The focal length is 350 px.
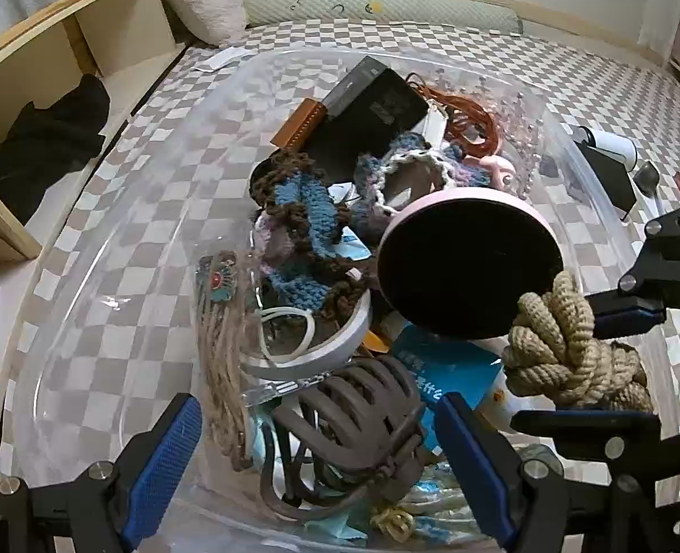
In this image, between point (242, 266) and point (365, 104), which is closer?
point (242, 266)

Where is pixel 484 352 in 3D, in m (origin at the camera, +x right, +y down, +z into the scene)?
(0.086, 0.044, 0.194)

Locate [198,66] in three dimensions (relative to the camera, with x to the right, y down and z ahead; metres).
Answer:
(-0.321, -0.505, 0.678)

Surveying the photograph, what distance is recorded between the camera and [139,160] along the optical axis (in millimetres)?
482

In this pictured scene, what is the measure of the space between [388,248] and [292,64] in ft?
0.774

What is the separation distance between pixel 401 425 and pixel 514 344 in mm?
63

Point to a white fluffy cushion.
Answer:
(204, 3)

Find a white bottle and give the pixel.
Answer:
(612, 146)

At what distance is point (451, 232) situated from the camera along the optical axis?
0.151 metres

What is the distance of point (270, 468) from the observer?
139mm

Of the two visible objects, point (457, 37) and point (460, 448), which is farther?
point (457, 37)

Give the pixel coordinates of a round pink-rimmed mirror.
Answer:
(468, 267)

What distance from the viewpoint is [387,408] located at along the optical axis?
147 millimetres

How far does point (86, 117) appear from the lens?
1.556 ft

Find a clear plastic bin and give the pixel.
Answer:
(101,313)

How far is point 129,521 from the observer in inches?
2.00

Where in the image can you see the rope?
[566, 353]

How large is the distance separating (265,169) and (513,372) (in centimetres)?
20.5

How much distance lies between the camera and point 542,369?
0.336 feet

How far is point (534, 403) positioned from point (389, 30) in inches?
39.51

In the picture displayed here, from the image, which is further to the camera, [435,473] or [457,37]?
[457,37]

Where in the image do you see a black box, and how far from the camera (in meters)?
(370,112), 0.230 meters

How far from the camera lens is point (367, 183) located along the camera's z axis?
22.5cm
